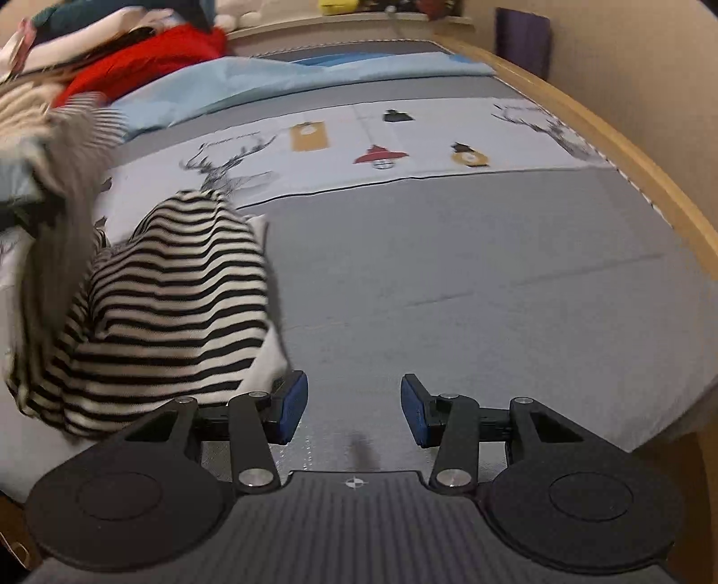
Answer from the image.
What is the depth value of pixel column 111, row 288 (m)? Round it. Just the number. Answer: 0.25
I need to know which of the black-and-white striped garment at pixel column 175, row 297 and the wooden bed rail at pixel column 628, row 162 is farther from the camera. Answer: wooden bed rail
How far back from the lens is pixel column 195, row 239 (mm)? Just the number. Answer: 307
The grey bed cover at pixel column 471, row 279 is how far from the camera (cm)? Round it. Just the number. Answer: 31
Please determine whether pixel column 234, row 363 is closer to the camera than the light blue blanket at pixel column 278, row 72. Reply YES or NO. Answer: YES
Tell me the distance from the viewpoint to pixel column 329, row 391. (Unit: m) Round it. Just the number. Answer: 0.25
